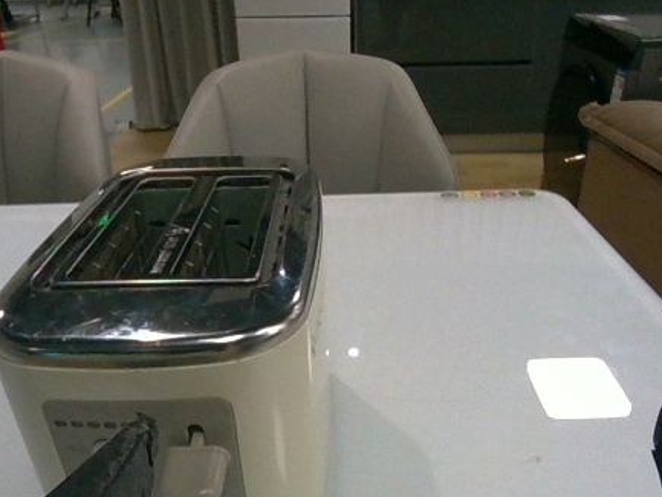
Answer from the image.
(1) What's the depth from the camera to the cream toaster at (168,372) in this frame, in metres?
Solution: 0.247
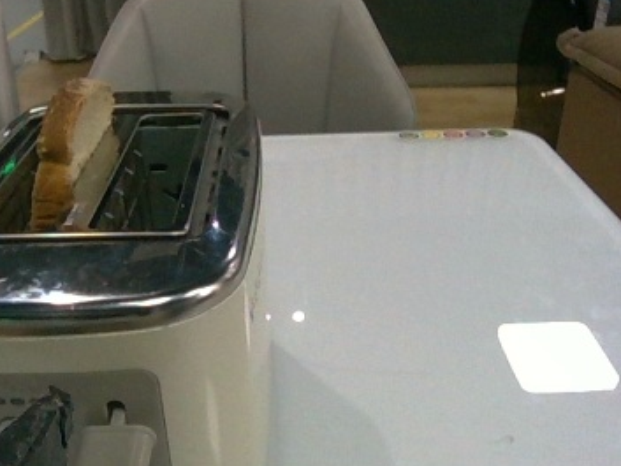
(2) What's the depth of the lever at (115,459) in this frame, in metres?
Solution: 0.245
